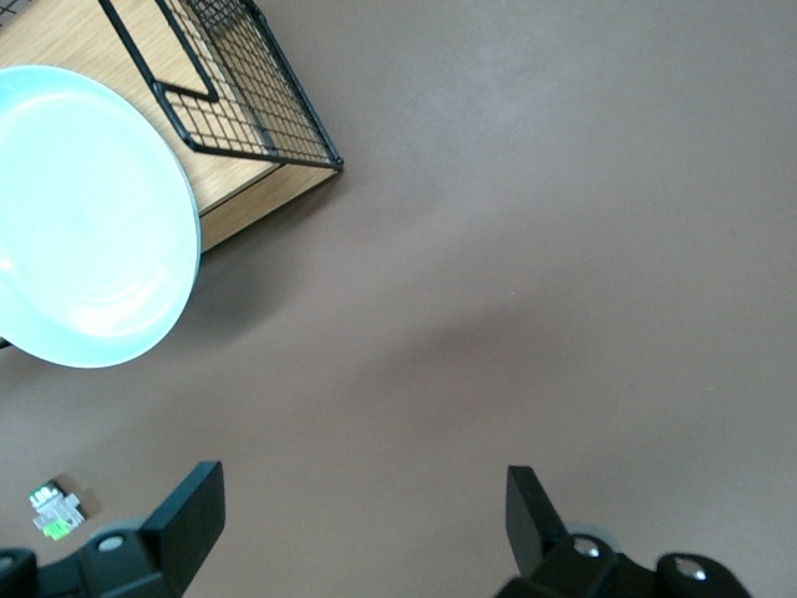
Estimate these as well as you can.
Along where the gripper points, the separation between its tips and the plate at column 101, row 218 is 6.1 in.
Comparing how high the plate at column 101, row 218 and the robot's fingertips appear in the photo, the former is higher.
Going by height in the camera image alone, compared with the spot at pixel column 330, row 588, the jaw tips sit higher.
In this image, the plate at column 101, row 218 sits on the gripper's left.
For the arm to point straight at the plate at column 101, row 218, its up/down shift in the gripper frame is 3.8 in up.
